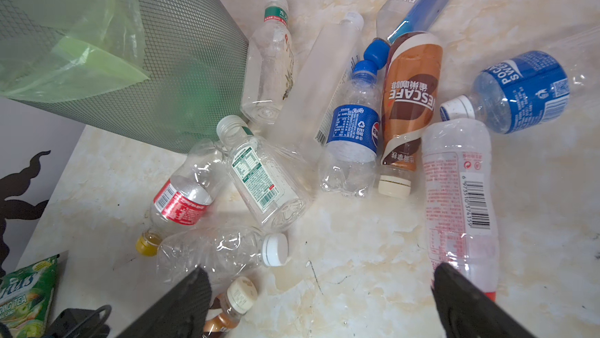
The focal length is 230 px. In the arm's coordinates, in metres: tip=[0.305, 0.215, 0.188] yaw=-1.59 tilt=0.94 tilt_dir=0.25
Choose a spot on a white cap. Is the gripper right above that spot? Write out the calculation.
White cap: pixel (276, 245)
Going straight down, the gripper lands at: (375, 265)
Gap right in the picture ≈ -0.104 m
Gap up in the picture ≈ 0.020 m
Picture right, in the arm's axes = (cos(yaw), sin(yaw)) = (cos(-1.59), sin(-1.59)) = (-0.019, -1.000)
Picture up, in the arm's axes = (-sin(yaw), cos(yaw)) = (1.000, -0.019)
Move = gap right · picture right + gap up · picture up = -0.104 · (-0.019, -1.000) + 0.020 · (1.000, -0.019) = (0.022, 0.104) m
Goal = tip + move = (0.305, 0.215) + (0.022, 0.104) = (0.327, 0.319) m
Length of the move = √(0.022² + 0.104²) = 0.106 m
Lined up (within 0.02 m)? 0.106 ≥ 0.02, so no
